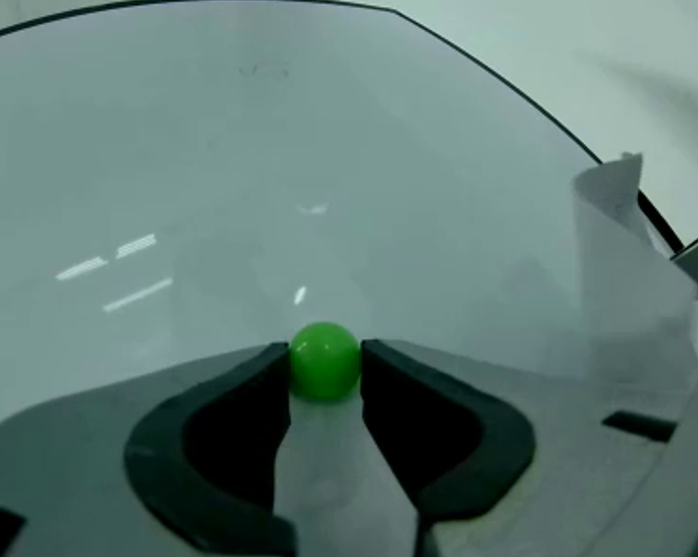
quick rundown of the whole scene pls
Two dark gripper fingers reach in from the bottom and have a shiny green ball between their tips. Behind them is a glossy, pale surface with a dark edge and some light reflections. A curled sheet of white, paper-like material sticks up on the right.
how far away is the spot at pixel (432, 286) from the small green ball magnet at (323, 362)
(in centimeters) No need to be exact. Don't use digits.
Seven centimetres.
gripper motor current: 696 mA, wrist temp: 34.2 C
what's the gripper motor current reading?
696 mA
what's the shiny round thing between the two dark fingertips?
a green ball
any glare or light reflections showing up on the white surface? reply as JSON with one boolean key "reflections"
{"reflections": true}
